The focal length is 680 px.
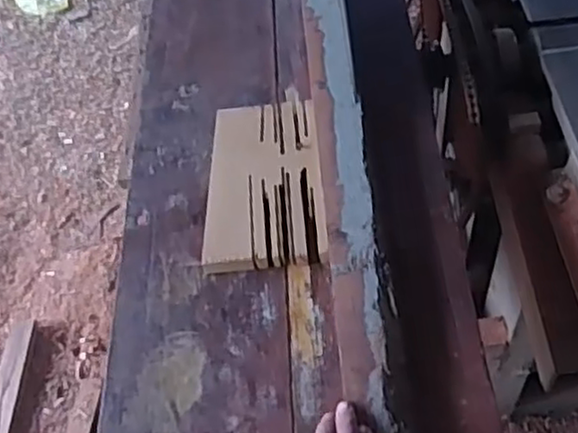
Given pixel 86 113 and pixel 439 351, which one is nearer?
pixel 439 351

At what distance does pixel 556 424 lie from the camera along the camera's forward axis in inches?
52.41

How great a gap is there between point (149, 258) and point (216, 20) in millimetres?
393

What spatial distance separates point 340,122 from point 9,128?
151.0 cm

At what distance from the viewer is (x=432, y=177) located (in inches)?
30.72

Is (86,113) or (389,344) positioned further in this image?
(86,113)

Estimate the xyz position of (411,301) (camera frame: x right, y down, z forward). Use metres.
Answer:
(0.130, 0.089, 0.719)

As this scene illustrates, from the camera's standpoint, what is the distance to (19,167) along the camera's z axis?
1.959 meters

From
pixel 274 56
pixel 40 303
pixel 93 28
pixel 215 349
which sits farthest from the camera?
pixel 93 28

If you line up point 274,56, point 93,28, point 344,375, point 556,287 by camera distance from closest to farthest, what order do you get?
1. point 344,375
2. point 556,287
3. point 274,56
4. point 93,28

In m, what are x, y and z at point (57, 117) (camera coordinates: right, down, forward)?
(-0.674, -0.292, 2.037)

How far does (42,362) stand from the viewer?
62.67 inches

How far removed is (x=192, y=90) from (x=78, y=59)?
141.1 cm

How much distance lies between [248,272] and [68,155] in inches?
52.86

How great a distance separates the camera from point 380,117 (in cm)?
81.5

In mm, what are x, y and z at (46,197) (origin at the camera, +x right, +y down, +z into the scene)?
(-648, -54, 1891)

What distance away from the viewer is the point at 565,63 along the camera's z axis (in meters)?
0.888

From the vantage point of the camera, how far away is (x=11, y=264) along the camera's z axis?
70.19 inches

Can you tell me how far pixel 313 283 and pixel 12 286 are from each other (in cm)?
122.2

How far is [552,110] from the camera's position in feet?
2.892

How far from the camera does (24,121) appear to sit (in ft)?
6.713

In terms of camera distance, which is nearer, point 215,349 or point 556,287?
point 215,349

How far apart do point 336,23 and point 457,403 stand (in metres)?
0.514
